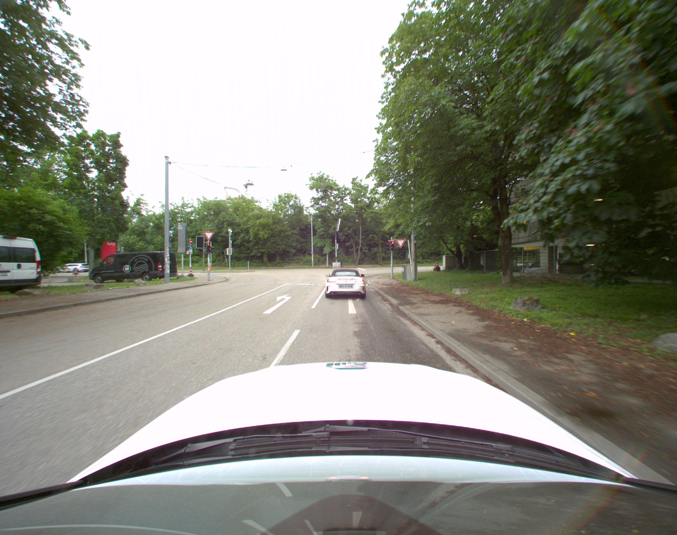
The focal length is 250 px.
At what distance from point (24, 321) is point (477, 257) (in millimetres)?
28989

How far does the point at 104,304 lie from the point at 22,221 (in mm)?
8466

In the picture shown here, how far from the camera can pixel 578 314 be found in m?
5.68

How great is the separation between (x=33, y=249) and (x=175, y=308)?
900 centimetres

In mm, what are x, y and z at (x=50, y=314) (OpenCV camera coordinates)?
(-9158, 1503, 7923)

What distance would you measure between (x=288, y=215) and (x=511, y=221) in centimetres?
4393

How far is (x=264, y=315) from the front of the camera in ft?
24.9

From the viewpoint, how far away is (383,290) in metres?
13.6

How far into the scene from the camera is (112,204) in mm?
23122

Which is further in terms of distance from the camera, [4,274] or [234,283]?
[234,283]

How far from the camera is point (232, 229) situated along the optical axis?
146ft

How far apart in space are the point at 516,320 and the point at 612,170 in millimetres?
3324

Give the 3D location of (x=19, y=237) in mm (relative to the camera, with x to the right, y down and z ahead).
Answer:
(-14139, -1213, 11083)

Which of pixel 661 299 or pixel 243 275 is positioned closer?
pixel 661 299

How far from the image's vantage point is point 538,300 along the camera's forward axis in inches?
282

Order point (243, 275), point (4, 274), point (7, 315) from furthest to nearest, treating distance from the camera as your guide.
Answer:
point (243, 275) → point (4, 274) → point (7, 315)

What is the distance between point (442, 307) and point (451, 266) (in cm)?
1940

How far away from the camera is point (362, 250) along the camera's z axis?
50.7 meters

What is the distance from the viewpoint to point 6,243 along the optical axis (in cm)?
1055

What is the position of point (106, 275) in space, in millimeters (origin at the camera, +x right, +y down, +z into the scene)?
(-17931, 677, 19153)

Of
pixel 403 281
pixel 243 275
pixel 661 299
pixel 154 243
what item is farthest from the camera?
pixel 154 243

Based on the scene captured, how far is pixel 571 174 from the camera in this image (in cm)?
349

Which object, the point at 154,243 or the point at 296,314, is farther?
the point at 154,243
